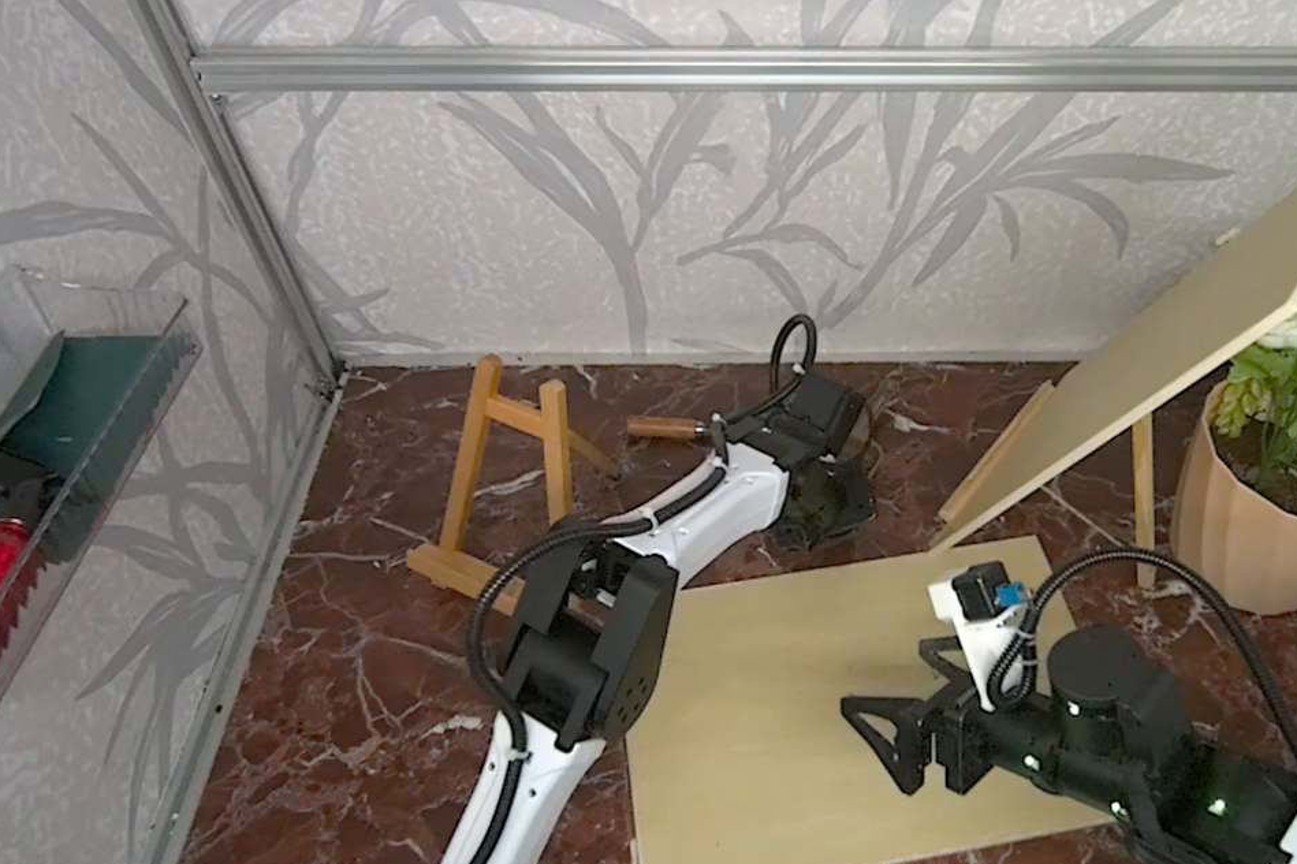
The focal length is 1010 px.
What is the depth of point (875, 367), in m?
1.23
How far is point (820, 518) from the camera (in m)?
0.94
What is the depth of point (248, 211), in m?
1.06
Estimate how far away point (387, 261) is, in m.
1.15
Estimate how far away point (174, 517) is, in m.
0.97
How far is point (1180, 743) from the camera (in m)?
0.59
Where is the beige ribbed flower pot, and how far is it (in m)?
(1266, 518), 0.869 m
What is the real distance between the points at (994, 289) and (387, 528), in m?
0.75
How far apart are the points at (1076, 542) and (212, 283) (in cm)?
93.8
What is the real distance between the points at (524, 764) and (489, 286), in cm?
69.1
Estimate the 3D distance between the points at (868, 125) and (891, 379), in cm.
30.8
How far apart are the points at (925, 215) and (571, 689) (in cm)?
70.2
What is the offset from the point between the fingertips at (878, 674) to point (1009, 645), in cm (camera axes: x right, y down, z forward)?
7.4, -4.1, -10.0
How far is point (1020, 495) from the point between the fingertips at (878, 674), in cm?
19.4
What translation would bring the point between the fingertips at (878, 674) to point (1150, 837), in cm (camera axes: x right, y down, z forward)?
13.6, 5.4, -17.6
